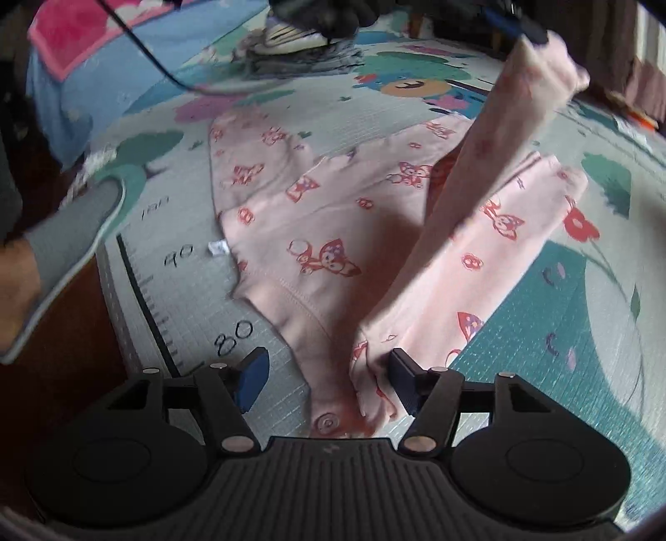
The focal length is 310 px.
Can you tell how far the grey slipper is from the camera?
25.1 cm
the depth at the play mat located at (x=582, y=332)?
16.5 cm
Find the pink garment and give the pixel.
(x=316, y=232)
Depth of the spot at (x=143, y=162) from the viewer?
37.4 cm
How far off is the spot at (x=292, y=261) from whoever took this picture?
22.0 cm
